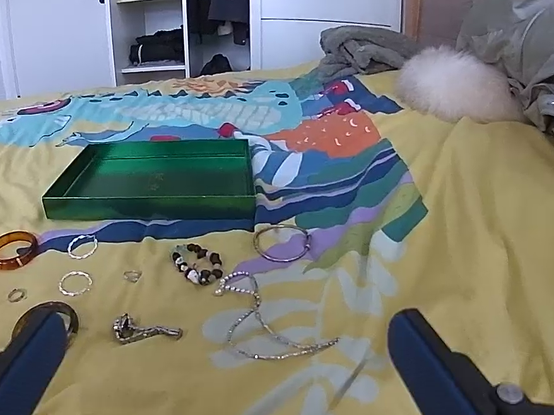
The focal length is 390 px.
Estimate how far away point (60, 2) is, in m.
2.213
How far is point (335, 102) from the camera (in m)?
0.878
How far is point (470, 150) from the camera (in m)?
0.391
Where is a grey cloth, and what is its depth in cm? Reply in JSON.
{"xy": [539, 23], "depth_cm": 32.0}
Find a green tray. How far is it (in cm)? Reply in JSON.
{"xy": [199, 177], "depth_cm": 62.5}
